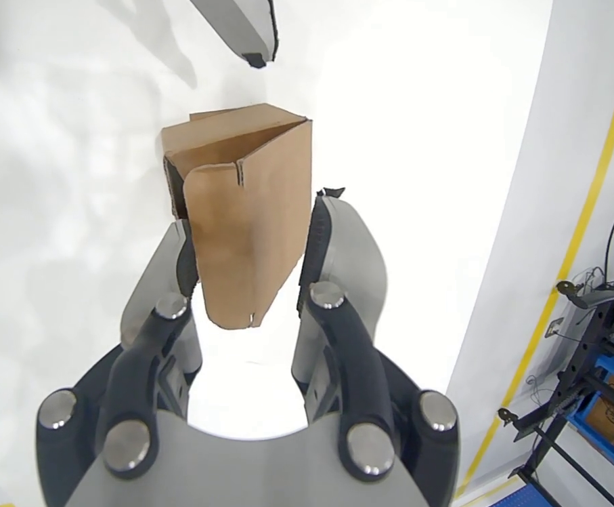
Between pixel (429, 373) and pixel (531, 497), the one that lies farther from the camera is pixel (531, 497).
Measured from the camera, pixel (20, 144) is 0.6 ft away.
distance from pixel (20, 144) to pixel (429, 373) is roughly 1.8 ft
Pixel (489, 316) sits 5.7 ft from the camera.
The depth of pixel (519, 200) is 4.6 ft.
